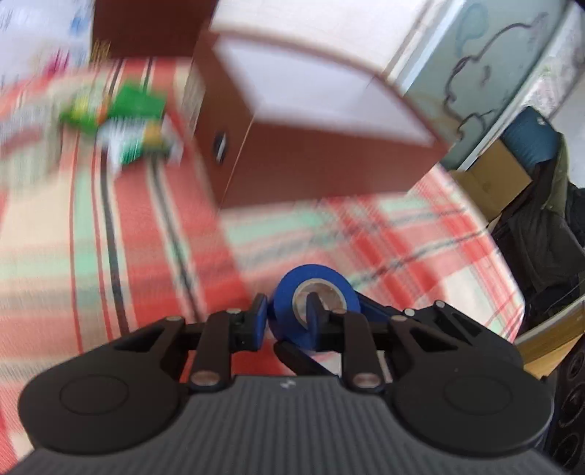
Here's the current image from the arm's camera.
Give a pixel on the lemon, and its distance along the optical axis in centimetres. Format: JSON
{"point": null, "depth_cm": null}

When you look at this picture and think about how far things are from the camera, which would you say is nearer, the surface at (251, 49) or the surface at (216, 340)? Format: JSON
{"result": "surface at (216, 340)"}

Tell me the distance from the camera to the blue tape roll. Give it in centimetres. Format: JSON
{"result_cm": 14.5}

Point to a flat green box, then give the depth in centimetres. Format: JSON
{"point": null, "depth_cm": null}

Where in the image do you see an open brown box, and how far from the camera (in centimetres)? Format: JSON
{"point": [311, 146], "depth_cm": 19.1}

Please determine how far apart the surface at (293, 468) and the plaid cloth @ (91, 238) are. Give it in centimetres. Format: JSON
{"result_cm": 19.7}

